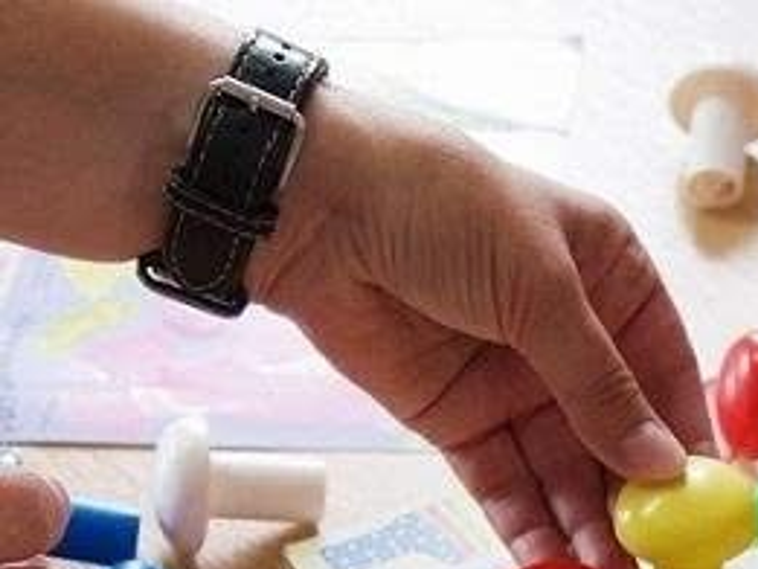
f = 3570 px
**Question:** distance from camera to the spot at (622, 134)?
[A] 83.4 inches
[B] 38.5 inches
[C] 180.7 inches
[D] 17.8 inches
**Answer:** B

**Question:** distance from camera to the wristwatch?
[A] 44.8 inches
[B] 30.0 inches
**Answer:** B

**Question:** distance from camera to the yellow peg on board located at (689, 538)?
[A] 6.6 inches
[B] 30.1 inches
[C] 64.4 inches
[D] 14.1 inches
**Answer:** B

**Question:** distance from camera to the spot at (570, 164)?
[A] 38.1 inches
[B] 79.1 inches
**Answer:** A

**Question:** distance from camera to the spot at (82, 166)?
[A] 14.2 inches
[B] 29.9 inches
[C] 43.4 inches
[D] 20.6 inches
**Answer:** B

